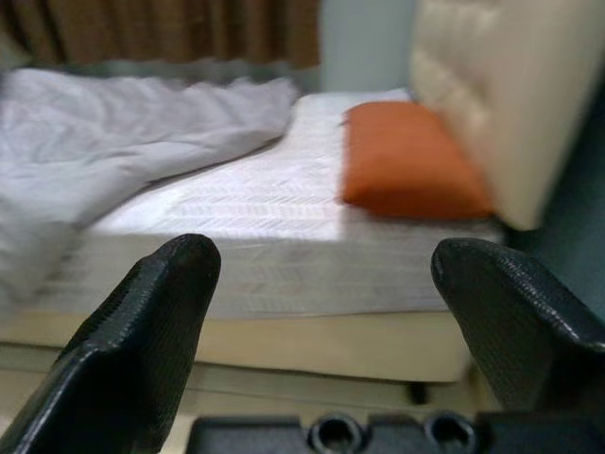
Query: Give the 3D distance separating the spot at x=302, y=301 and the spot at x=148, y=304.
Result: Approximately 66.8 cm.
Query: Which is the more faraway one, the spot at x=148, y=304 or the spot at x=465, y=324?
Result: It's the spot at x=465, y=324.
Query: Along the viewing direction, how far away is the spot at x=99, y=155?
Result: Close to 80.7 cm.
